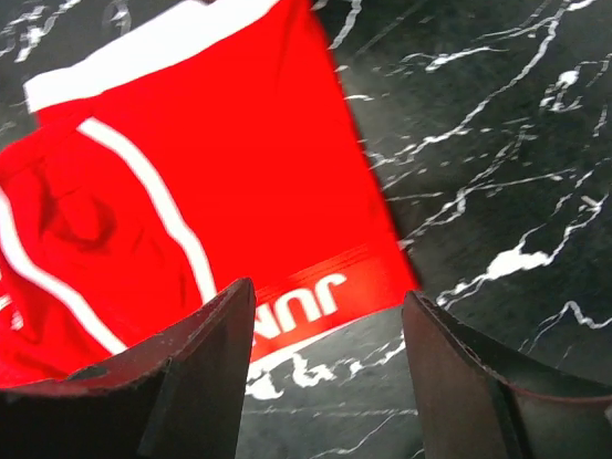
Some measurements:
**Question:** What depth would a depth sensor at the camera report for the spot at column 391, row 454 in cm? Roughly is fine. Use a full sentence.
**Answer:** The range from the camera to the spot at column 391, row 454 is 23 centimeters.

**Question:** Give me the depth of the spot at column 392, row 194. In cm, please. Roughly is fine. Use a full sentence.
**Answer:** Measured from the camera, the spot at column 392, row 194 is 22 centimeters away.

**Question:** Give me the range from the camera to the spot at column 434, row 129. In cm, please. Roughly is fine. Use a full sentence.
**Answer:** The distance from the camera to the spot at column 434, row 129 is 21 centimeters.

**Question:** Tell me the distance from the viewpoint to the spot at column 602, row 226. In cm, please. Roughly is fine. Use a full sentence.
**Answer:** From the viewpoint of this photo, the spot at column 602, row 226 is 18 centimeters away.

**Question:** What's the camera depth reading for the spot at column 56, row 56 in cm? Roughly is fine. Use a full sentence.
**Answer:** The depth of the spot at column 56, row 56 is 28 centimeters.

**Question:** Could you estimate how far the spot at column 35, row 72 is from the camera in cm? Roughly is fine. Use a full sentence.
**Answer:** As far as I can tell, the spot at column 35, row 72 is 29 centimeters from the camera.

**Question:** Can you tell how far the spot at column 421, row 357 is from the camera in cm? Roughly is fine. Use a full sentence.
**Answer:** The range from the camera to the spot at column 421, row 357 is 12 centimeters.

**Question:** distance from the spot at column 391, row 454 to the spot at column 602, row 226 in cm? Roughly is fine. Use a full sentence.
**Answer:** The real-world distance between the spot at column 391, row 454 and the spot at column 602, row 226 is approximately 16 centimeters.

